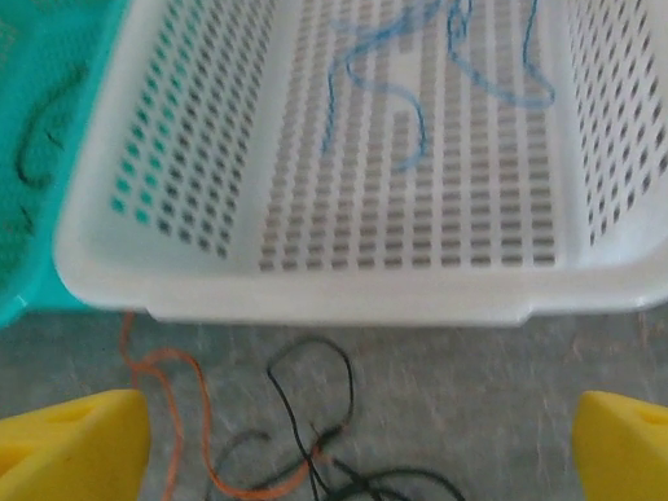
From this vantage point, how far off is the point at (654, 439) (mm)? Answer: 70 millimeters
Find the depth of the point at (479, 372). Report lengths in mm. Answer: 253 millimeters
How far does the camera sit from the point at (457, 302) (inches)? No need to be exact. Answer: 6 inches
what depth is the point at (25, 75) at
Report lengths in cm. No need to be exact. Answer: 47 centimeters
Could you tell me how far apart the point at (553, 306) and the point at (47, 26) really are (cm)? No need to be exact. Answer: 53 centimeters
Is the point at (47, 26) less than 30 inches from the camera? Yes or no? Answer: Yes
